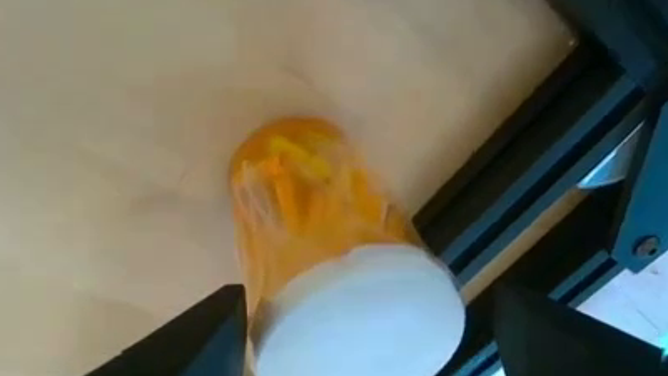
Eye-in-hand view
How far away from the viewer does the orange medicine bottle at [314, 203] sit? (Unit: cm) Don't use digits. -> twelve centimetres
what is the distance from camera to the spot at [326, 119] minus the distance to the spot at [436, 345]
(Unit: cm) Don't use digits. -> four centimetres
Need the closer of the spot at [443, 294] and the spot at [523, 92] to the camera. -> the spot at [443, 294]
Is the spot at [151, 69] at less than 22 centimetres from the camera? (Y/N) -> Y
